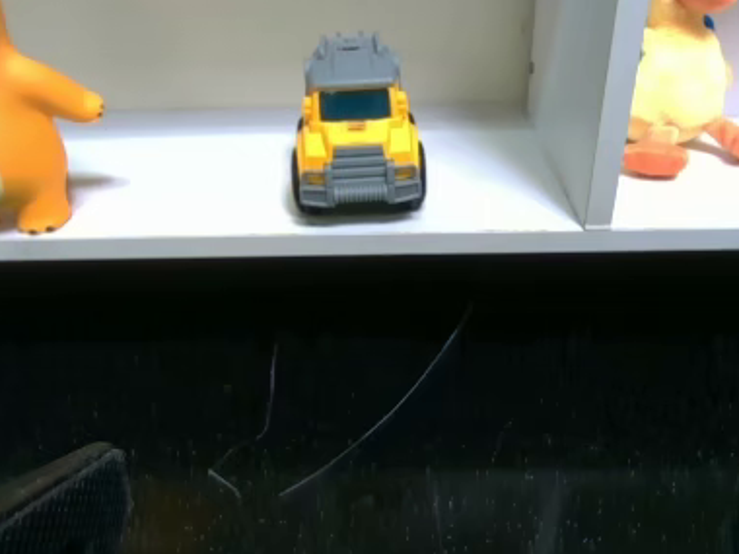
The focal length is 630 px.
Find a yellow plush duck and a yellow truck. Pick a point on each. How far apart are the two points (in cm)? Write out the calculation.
Yellow plush duck: pixel (685, 78), depth: about 33.4 cm
Yellow truck: pixel (360, 166), depth: about 28.2 cm
Difference in the image plane: about 18.0 cm
Depth difference = 33.4 - 28.2 = 5.2 cm
Straight-line distance = sqrt(difference in the image plane^2 + depth difference^2) = sqrt(18.0^2 + 5.2^2) = 18.7 cm
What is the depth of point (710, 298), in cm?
40.9
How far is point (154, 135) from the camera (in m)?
0.415
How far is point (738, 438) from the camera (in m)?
0.308
